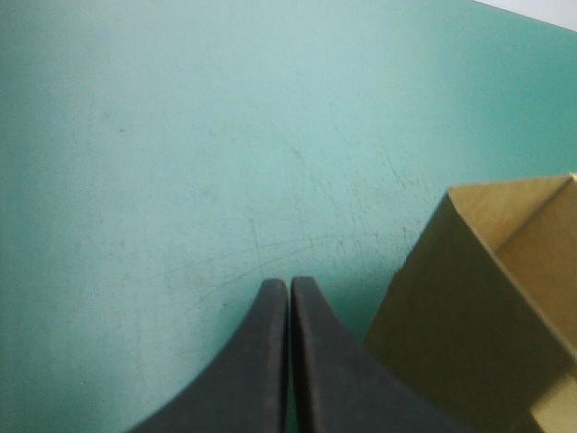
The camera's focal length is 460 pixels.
Distance (the surface at (66, 95), the surface at (313, 322)) - 292 mm
the surface at (35, 127) depth from viewpoint - 298 mm
the surface at (223, 236) camera depth - 333 mm
the surface at (35, 127) distance from the surface at (279, 315) - 271 mm
